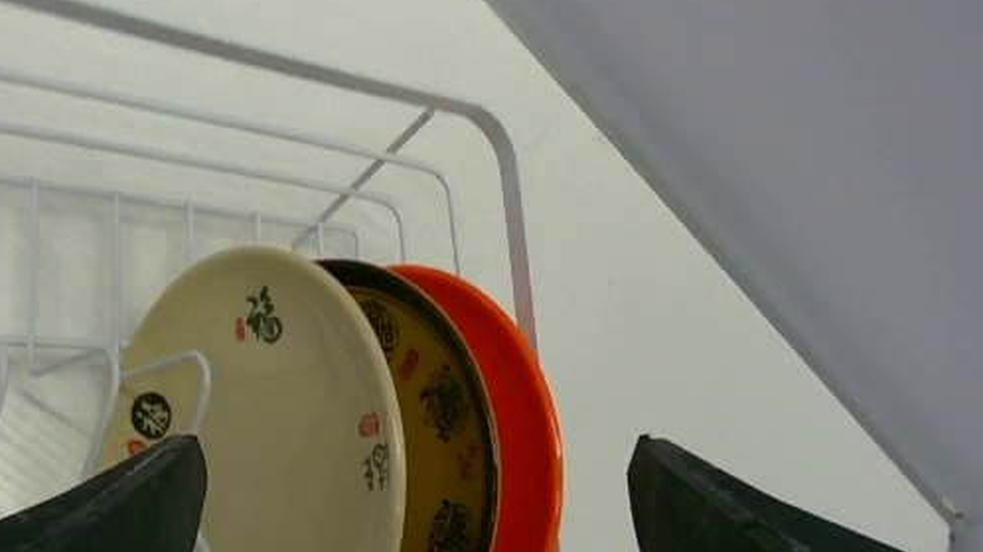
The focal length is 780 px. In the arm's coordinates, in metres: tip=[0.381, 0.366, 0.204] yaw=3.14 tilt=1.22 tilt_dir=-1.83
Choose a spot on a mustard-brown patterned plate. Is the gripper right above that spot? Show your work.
Mustard-brown patterned plate: pixel (449, 468)
Spot straight below the gripper: (141, 517)
Gap right in the picture ≈ 0.064 m
Gap up in the picture ≈ 0.011 m
Picture right, in the arm's axes = (cos(yaw), sin(yaw)) = (cos(3.14), sin(3.14)) = (-1.000, 0.002)
Picture up, in the arm's axes = (-sin(yaw), cos(yaw)) = (-0.002, -1.000)
Move = gap right * picture right + gap up * picture up = 0.064 * (-1.000, 0.002) + 0.011 * (-0.002, -1.000) = (-0.064, -0.011) m
Goal = tip + move = (0.381, 0.366) + (-0.064, -0.011) = (0.317, 0.355) m
Length of the move = sqrt((-0.064)^2 + (-0.011)^2) = 0.065 m
Lined up (within 0.02 m)? 0.065 >= 0.02, so no
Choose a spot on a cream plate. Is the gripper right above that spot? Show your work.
Cream plate: pixel (281, 487)
Spot straight below the gripper: (141, 517)
Gap right in the picture ≈ 0.020 m
Gap up in the picture ≈ 0.005 m
Picture right, in the arm's axes = (cos(yaw), sin(yaw)) = (cos(3.14), sin(3.14)) = (-1.000, 0.002)
Picture up, in the arm's axes = (-sin(yaw), cos(yaw)) = (-0.002, -1.000)
Move = gap right * picture right + gap up * picture up = 0.020 * (-1.000, 0.002) + 0.005 * (-0.002, -1.000) = (-0.020, -0.005) m
Goal = tip + move = (0.381, 0.366) + (-0.020, -0.005) = (0.361, 0.361) m
Length of the move = sqrt((-0.020)^2 + (-0.005)^2) = 0.021 m
Lined up (within 0.02 m)? 0.021 >= 0.02, so no
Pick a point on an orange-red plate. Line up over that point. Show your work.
Orange-red plate: pixel (522, 448)
Spot straight below the gripper: (141, 517)
Gap right in the picture ≈ 0.078 m
Gap up in the picture ≈ 0.015 m
Picture right, in the arm's axes = (cos(yaw), sin(yaw)) = (cos(3.14), sin(3.14)) = (-1.000, 0.002)
Picture up, in the arm's axes = (-sin(yaw), cos(yaw)) = (-0.002, -1.000)
Move = gap right * picture right + gap up * picture up = 0.078 * (-1.000, 0.002) + 0.015 * (-0.002, -1.000) = (-0.078, -0.015) m
Goal = tip + move = (0.381, 0.366) + (-0.078, -0.015) = (0.303, 0.351) m
Length of the move = sqrt((-0.078)^2 + (-0.015)^2) = 0.079 m
Already lined up (within 0.02 m)? 0.079 >= 0.02, so no
